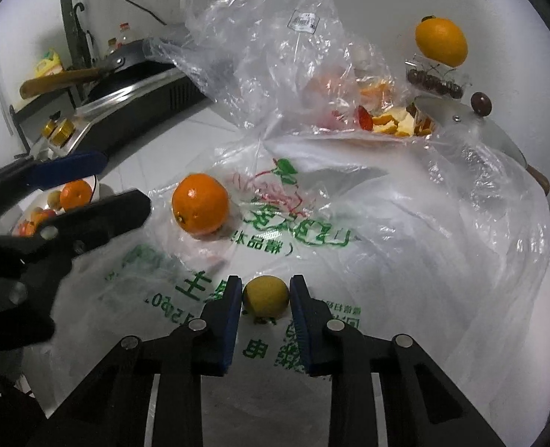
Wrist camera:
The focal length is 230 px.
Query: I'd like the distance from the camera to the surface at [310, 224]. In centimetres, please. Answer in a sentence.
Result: The camera is separated from the surface at [310, 224] by 17.3 centimetres.
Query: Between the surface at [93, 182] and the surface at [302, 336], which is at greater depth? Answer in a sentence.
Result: When the surface at [93, 182] and the surface at [302, 336] are compared by camera distance, the farther is the surface at [93, 182].
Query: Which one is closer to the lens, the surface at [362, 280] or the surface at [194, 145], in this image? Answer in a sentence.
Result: Checking the surface at [362, 280] against the surface at [194, 145], the one with less depth is the surface at [362, 280].
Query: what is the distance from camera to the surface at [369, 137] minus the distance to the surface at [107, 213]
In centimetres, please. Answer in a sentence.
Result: The difference in camera distance, the surface at [369, 137] minus the surface at [107, 213], is 5.1 centimetres.
